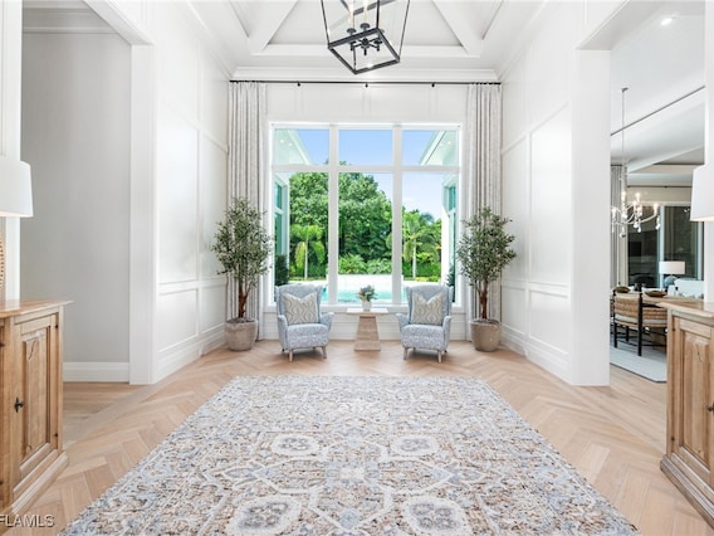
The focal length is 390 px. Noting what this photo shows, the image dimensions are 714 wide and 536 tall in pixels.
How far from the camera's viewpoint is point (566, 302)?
4.04 metres

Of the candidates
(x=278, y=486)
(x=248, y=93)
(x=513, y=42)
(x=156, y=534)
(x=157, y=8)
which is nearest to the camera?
(x=156, y=534)

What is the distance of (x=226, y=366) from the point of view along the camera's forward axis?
4.60 m

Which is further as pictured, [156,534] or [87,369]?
[87,369]

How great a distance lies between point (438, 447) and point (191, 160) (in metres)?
4.32

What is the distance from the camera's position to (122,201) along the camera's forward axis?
4.04m

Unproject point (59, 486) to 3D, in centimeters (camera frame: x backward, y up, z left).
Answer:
(-218, -120, 163)

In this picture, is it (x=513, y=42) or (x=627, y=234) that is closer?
(x=513, y=42)

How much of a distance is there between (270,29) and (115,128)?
2769 mm

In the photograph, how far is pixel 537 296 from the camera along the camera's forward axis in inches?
188

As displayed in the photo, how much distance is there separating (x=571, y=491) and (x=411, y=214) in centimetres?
492

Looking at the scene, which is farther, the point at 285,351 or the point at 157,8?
the point at 285,351

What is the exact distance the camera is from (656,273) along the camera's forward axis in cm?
989

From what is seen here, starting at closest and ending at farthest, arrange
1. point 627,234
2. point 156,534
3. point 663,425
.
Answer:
point 156,534, point 663,425, point 627,234

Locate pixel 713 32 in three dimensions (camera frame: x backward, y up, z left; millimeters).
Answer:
(-2403, 1507, -2280)

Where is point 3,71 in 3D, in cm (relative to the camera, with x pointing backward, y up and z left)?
(-246, 121, 217)

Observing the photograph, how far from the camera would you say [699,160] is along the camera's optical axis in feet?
28.8

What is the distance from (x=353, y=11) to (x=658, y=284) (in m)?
10.6

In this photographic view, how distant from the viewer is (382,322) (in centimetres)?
616

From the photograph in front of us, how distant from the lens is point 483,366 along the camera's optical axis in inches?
180

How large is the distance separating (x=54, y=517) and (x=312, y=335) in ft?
10.6

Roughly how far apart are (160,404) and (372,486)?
2.19 meters

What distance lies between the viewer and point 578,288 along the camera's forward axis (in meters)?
3.87
